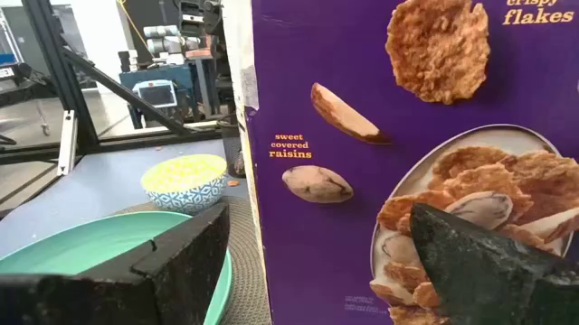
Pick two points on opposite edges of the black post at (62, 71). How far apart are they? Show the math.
Real size ≈ 4.8 cm
Edges: (51, 76), (73, 68)
Size in the image = √((73 - 51)² + (76 - 68)²) = 23 px
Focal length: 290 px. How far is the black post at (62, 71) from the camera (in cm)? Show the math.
Depth = focal length · real size / size in the image = 290 · 4.8 / 23 = 60.5 cm
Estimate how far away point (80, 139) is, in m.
0.662
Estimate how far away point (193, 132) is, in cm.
71.5
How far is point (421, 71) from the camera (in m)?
0.100
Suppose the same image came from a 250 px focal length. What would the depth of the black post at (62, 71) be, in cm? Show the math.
Depth = focal length · real size / size in the image = 250 · 4.8 / 23 = 52.2 cm
